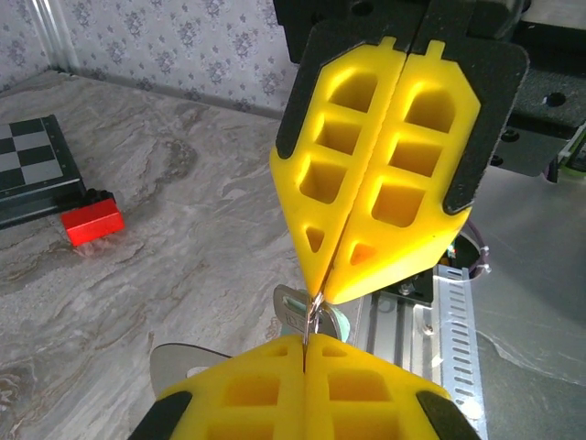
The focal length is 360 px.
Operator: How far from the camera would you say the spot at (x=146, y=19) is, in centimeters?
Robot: 70.5 cm
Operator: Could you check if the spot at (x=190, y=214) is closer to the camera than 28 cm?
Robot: nope
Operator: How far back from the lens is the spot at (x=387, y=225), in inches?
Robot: 3.3 in
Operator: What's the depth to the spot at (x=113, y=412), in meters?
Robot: 0.303 m
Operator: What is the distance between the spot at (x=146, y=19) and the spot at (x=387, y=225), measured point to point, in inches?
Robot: 31.7 in
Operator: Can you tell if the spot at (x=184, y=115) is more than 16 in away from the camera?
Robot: yep
